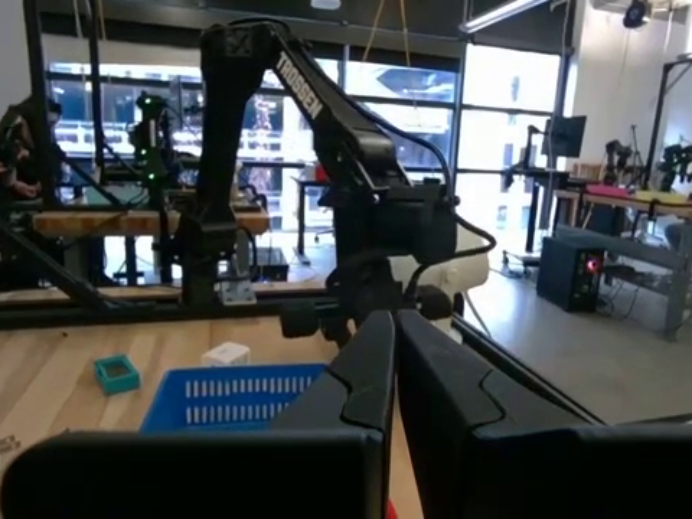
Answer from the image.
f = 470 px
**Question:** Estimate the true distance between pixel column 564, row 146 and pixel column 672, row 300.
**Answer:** approx. 1.32 metres

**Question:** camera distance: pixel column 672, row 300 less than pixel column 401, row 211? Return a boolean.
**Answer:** false

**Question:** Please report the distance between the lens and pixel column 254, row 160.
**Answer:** approx. 4.24 metres

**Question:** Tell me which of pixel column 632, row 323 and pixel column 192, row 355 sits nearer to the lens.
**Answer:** pixel column 192, row 355

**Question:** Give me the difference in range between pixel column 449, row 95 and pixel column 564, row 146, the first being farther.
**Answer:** approx. 0.96 metres

